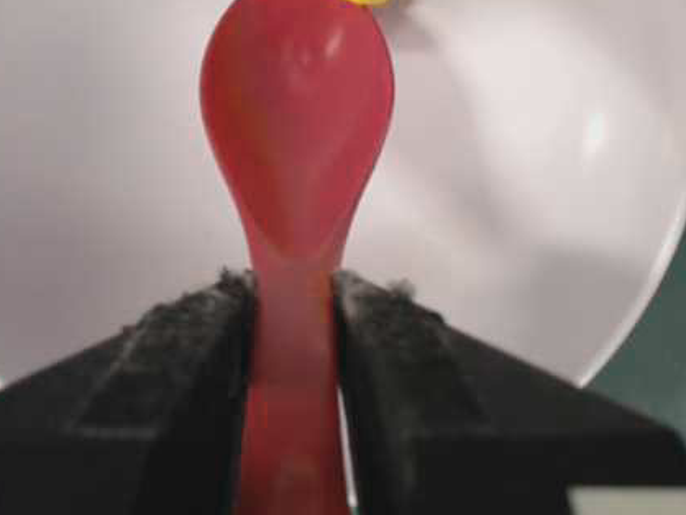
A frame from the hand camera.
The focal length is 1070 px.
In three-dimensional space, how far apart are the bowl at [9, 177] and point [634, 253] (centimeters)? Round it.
approx. 13 cm
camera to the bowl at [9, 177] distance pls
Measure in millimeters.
approx. 219 mm
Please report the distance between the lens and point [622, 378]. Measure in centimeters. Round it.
approx. 25 cm
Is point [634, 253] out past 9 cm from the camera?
yes
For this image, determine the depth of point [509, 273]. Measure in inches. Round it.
approx. 8 in
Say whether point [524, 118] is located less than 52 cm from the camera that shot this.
yes
